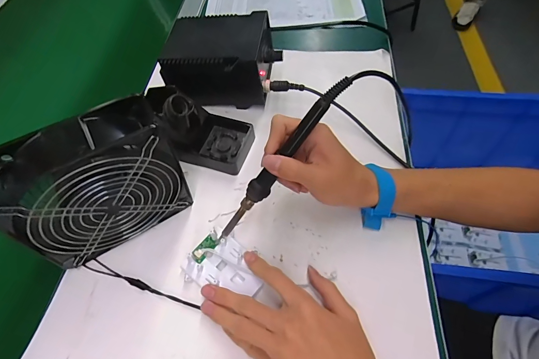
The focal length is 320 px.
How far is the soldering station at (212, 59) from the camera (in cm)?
48.2
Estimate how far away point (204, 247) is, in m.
0.349
